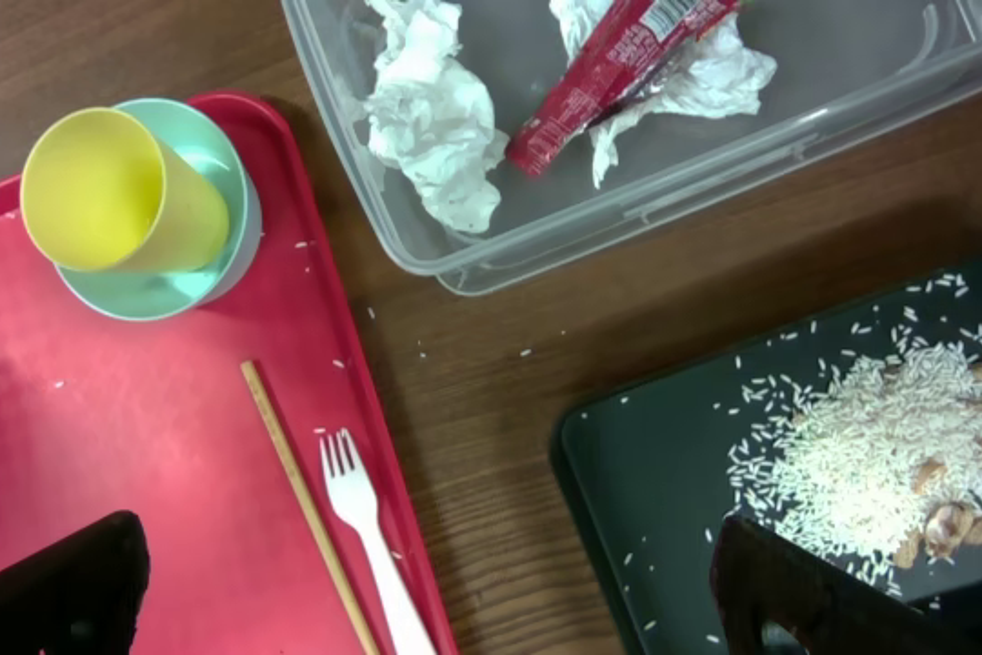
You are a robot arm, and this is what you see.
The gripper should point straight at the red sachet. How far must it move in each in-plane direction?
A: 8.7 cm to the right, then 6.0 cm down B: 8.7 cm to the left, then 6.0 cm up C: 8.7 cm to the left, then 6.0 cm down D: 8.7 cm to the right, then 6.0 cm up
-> D
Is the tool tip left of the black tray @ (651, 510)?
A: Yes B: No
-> A
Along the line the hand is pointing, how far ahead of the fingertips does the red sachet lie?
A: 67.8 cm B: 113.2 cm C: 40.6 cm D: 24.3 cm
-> D
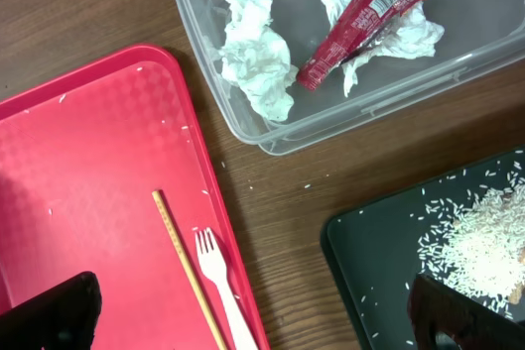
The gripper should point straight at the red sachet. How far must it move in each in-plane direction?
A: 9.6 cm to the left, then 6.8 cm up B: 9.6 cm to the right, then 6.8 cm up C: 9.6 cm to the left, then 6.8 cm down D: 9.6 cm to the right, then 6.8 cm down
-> B
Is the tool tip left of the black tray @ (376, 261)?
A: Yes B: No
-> A
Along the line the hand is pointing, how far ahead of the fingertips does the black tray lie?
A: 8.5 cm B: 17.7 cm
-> B
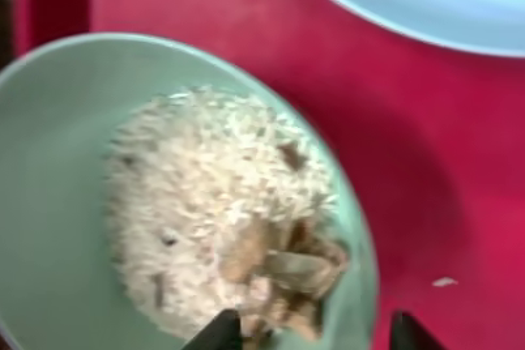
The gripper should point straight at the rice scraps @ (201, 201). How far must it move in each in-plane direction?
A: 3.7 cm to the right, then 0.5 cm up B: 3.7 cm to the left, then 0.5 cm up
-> B
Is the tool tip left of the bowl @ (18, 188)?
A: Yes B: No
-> B
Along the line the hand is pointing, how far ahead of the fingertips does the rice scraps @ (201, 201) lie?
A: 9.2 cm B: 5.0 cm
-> B
